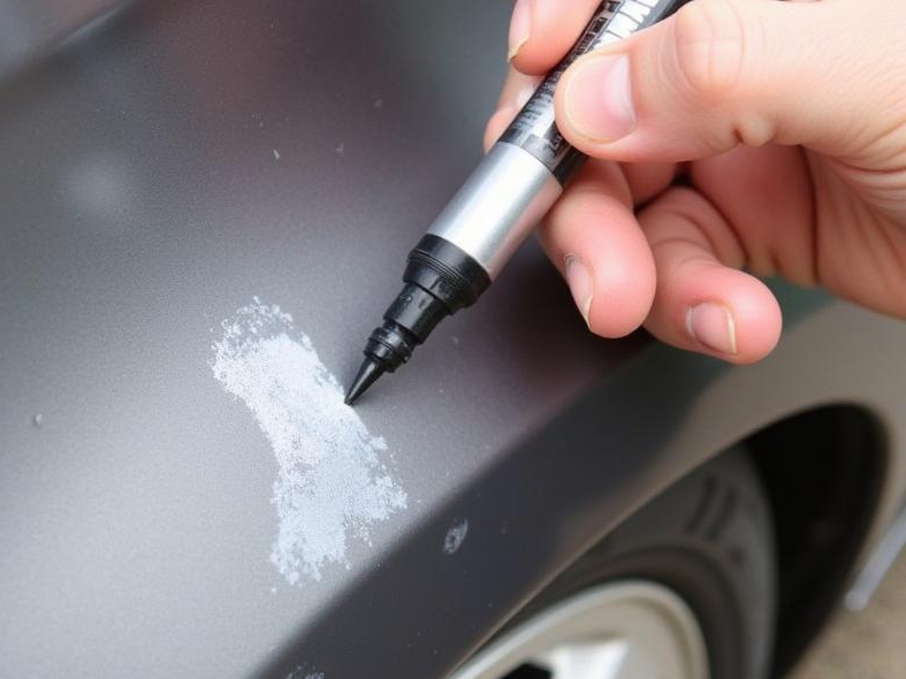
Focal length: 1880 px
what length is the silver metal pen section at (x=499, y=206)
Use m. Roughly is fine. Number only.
0.02
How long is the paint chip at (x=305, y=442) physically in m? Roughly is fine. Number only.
0.05
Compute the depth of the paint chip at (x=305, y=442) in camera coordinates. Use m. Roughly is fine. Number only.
0.35
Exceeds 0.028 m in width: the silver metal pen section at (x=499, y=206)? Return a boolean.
False
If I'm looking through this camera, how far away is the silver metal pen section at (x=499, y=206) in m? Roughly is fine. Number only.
0.37
